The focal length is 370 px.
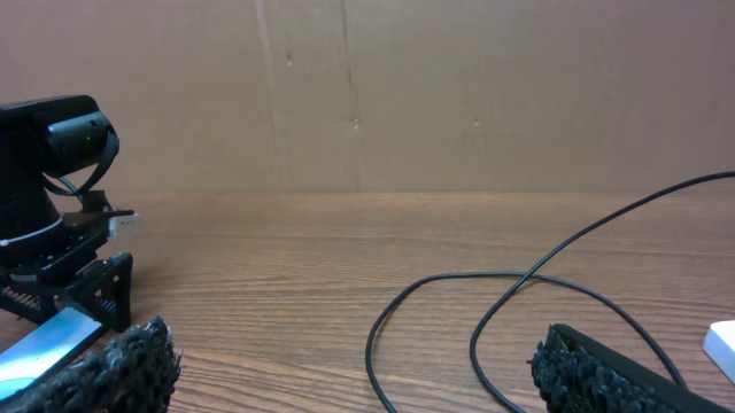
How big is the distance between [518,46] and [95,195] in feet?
1.86

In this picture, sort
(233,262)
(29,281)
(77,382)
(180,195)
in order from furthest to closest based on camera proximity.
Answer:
(180,195) → (233,262) → (29,281) → (77,382)

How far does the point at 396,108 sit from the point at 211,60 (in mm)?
324

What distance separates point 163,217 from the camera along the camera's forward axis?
0.64 metres

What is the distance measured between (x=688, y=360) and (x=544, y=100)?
0.37 metres

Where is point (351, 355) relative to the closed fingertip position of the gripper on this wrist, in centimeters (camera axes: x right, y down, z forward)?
(-1.1, 9.8, 23.5)

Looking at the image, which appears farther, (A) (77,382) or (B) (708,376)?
(B) (708,376)

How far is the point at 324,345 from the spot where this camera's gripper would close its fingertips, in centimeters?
26.6

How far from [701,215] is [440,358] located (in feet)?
1.41

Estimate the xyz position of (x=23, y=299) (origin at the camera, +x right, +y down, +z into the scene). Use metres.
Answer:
(-0.340, 0.095, 0.368)

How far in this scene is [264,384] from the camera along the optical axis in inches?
12.19

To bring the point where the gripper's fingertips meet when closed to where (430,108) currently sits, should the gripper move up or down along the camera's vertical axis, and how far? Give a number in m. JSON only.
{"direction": "up", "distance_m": 0.185}

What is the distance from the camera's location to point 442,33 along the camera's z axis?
0.53 meters

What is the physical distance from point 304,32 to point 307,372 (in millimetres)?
487

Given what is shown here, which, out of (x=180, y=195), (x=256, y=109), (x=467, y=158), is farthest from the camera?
(x=180, y=195)

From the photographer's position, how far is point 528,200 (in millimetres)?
569

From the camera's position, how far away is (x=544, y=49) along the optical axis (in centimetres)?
51.0

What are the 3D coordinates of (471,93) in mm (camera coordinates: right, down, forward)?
(160, -167, 555)

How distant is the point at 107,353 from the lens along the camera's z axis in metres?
0.07

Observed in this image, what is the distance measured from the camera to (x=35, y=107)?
31.6 centimetres

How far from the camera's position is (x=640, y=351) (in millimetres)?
302

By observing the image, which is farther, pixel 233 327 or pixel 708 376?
pixel 233 327

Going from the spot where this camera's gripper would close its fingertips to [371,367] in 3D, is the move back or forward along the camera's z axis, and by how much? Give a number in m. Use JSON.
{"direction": "forward", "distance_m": 0.216}

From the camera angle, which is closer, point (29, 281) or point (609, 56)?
point (29, 281)

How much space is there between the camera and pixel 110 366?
0.226 feet

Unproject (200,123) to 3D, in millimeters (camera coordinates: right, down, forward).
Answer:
(-299, -149, 678)

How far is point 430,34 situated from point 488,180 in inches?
9.49
